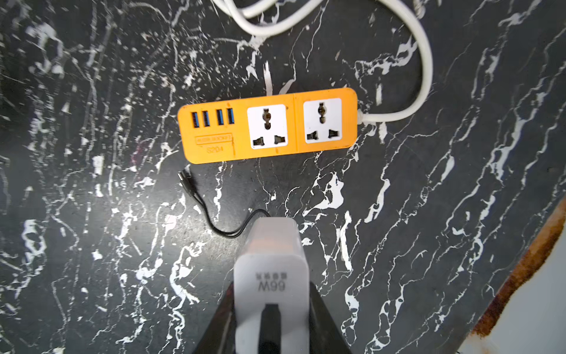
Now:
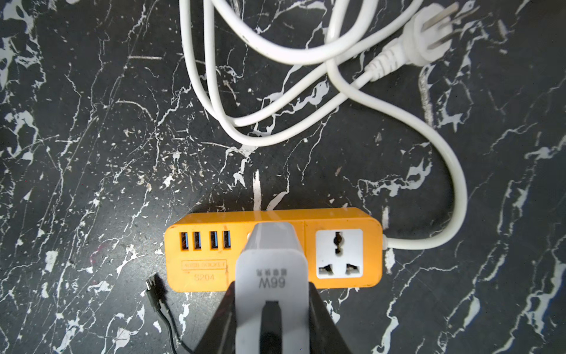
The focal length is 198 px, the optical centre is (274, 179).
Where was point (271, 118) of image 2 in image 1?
[274, 7]
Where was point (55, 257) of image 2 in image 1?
[102, 161]
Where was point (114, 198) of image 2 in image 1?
[144, 101]
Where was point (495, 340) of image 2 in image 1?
[465, 189]
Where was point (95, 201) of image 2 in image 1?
[127, 106]
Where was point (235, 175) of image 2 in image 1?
[248, 68]
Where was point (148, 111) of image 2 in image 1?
[161, 12]
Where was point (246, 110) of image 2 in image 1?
[251, 1]
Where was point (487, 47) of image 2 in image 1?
out of view
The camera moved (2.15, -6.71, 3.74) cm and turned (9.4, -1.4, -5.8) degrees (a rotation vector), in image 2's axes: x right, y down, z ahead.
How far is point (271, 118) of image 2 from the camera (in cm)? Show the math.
In image 1: (274, 7)
Lens distortion: small, but non-square pixels can throw off triangulation
Depth by eye ≈ 16.8 cm
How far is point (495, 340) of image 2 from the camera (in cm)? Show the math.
In image 1: (465, 189)
Lens distortion: small, but non-square pixels can throw off triangulation
Depth by eye ≈ 18.1 cm
